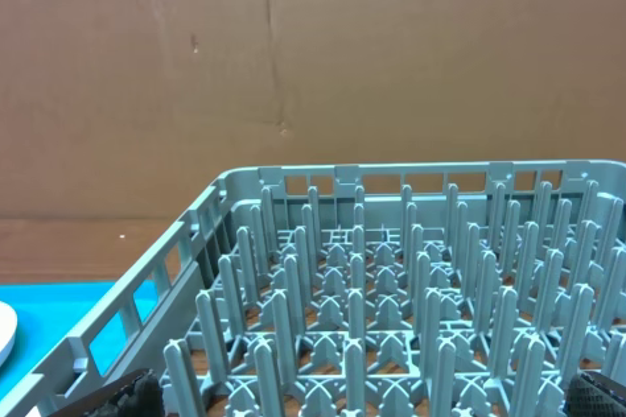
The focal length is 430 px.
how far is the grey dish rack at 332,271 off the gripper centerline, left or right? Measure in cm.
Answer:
left: 4
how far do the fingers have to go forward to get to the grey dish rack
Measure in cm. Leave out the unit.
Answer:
30
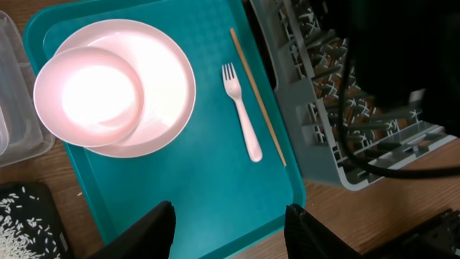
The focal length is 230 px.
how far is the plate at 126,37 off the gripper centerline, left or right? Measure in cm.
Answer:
left: 14
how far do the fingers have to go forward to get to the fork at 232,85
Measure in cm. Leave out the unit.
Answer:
29
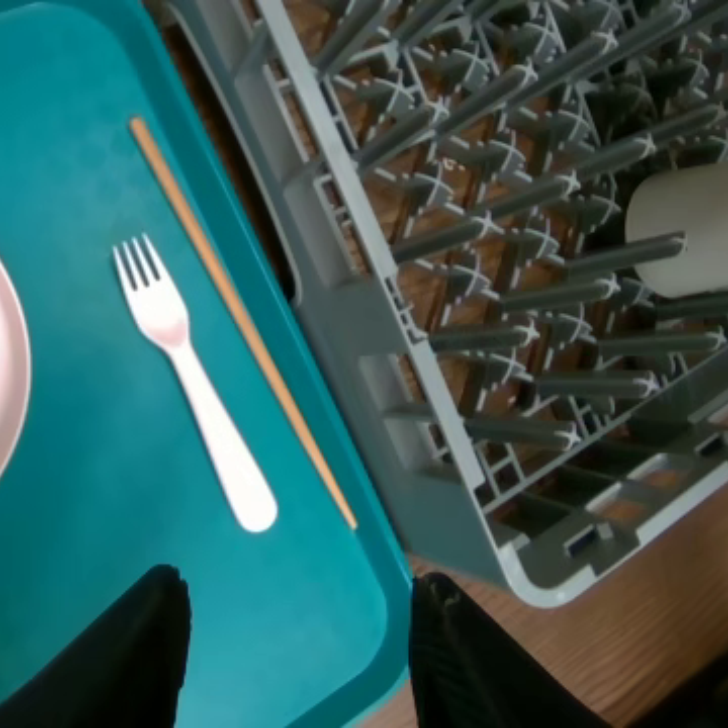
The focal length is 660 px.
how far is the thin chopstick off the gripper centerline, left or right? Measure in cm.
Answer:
left: 8
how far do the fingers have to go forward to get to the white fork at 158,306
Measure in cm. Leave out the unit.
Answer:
23
